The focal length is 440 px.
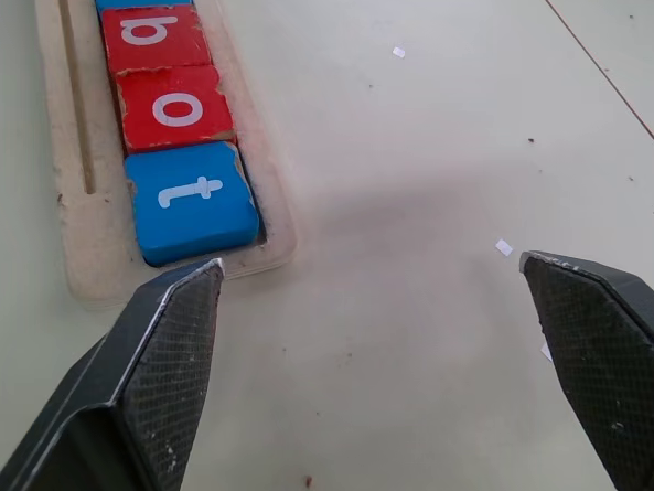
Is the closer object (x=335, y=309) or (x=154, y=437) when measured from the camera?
(x=154, y=437)

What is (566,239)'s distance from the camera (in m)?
0.14

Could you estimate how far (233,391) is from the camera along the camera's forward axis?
103 millimetres

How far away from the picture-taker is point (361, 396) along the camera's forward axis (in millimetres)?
108

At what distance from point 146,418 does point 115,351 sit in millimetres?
11

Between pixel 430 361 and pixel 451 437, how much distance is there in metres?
0.02

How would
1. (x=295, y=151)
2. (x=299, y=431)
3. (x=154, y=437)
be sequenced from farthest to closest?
(x=295, y=151) > (x=299, y=431) > (x=154, y=437)

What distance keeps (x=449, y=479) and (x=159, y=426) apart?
71 millimetres

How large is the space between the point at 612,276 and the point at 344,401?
0.07 metres

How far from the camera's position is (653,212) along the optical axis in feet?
0.50

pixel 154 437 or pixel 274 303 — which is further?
pixel 274 303

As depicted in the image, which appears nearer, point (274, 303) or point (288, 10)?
point (274, 303)

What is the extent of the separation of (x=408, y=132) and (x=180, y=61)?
7.9 centimetres

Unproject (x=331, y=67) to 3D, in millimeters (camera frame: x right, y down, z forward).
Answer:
(2, -65, 159)

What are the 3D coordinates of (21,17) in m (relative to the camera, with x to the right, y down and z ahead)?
(-0.102, -0.077, 0.145)

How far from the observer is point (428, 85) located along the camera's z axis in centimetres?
16.3

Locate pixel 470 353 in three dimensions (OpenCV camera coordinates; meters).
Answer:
(0.038, 0.029, 0.116)

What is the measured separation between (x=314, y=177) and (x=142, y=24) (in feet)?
0.27

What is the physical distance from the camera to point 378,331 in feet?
0.38

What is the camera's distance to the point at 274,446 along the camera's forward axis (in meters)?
0.10

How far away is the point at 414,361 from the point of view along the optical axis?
0.11 m

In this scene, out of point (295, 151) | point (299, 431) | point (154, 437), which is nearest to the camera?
point (154, 437)

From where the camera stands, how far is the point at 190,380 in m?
0.08
